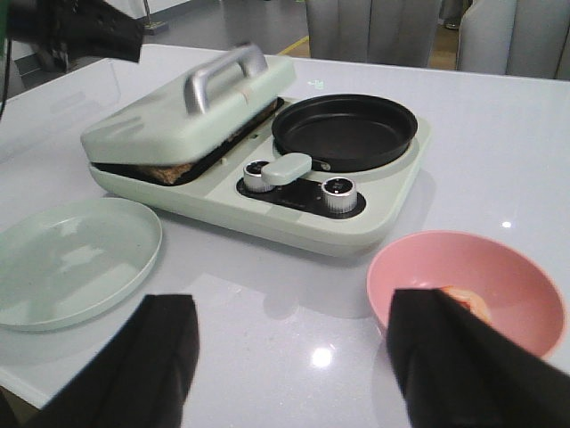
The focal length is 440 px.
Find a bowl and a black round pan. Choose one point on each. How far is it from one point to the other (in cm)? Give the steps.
Bowl: at (432, 259), depth ≈ 37.0 cm
Black round pan: at (351, 133), depth ≈ 53.0 cm
Gap across the image ≈ 13.8 cm
Depth gap = 53.0 - 37.0 = 16.0 cm
Total distance = √(gap across the image² + depth gap²) = √(13.8² + 16.0²) = 21.1 cm
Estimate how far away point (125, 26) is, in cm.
43.8
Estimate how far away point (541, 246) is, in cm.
43.3
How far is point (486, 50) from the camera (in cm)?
113.1
